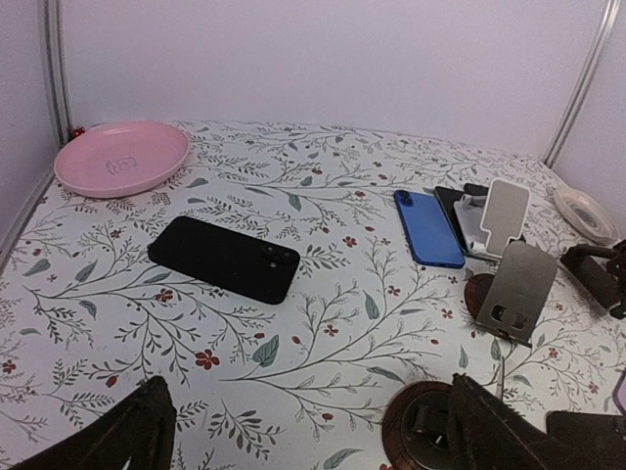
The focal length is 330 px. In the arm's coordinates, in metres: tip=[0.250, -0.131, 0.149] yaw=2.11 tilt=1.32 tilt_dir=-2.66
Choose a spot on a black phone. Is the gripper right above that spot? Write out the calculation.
Black phone: at (255, 268)
Spot straight below the gripper: (270, 468)
Error right in the picture ≈ -0.026 m
Error up in the picture ≈ 0.180 m
Picture right, in the arm's axes = (cos(yaw), sin(yaw)) = (cos(2.11), sin(2.11)) = (-0.513, 0.858)
Picture up, in the arm's axes = (-sin(yaw), cos(yaw)) = (-0.858, -0.513)
Move = error right * picture right + error up * picture up = -0.026 * (-0.513, 0.858) + 0.180 * (-0.858, -0.513) = (-0.141, -0.115) m
Goal = tip + move = (0.250, -0.131) + (-0.141, -0.115) = (0.109, -0.246) m
Distance to move = sqrt((-0.141)^2 + (-0.115)^2) = 0.182 m
Lined up (within 0.02 m)? 0.182 >= 0.02, so no
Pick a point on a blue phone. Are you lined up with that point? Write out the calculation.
Blue phone: at (431, 239)
Spot straight below the gripper: (270, 468)
Error right in the picture ≈ 0.182 m
Error up in the picture ≈ 0.261 m
Picture right, in the arm's axes = (cos(yaw), sin(yaw)) = (cos(2.11), sin(2.11)) = (-0.513, 0.858)
Picture up, in the arm's axes = (-sin(yaw), cos(yaw)) = (-0.858, -0.513)
Move = error right * picture right + error up * picture up = 0.182 * (-0.513, 0.858) + 0.261 * (-0.858, -0.513) = (-0.317, 0.022) m
Goal = tip + move = (0.250, -0.131) + (-0.317, 0.022) = (-0.067, -0.109) m
Distance to move = sqrt((-0.317)^2 + 0.022^2) = 0.318 m
Lined up (within 0.02 m)? 0.318 >= 0.02, so no
